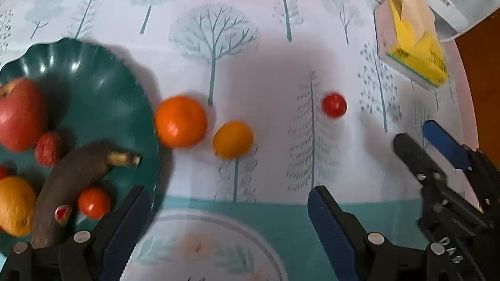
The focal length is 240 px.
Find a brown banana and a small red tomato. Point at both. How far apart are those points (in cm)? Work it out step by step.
Brown banana: pixel (72, 185), depth ≈ 16.2 cm
Small red tomato: pixel (333, 104), depth ≈ 23.1 cm
Gap across the image ≈ 24.9 cm
Depth gap = 23.1 − 16.2 = 6.9 cm
Straight-line distance = √(gap across the image² + depth gap²) = √(24.9² + 6.9²) = 25.8 cm
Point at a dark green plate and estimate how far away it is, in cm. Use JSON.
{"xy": [99, 80], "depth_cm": 20.3}
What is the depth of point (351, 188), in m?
0.234
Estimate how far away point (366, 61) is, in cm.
27.8
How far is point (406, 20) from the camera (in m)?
0.238
